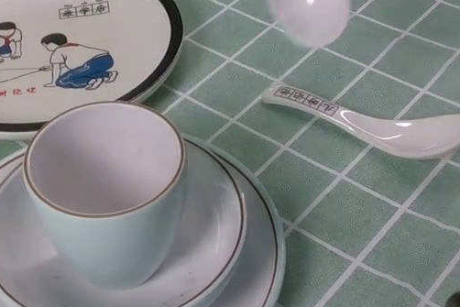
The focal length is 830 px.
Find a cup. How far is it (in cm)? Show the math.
Position in the image: (105, 152)
Opposite edges: (104, 102), (104, 287)
Span in the image = 287 - 102 = 185 px
True span ≈ 8.8 cm
Distance = focal length · true span / span in the image = 830 · 8.8 / 185 = 39.5 cm
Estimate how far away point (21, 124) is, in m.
0.488
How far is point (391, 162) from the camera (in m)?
0.484
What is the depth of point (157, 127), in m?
0.387
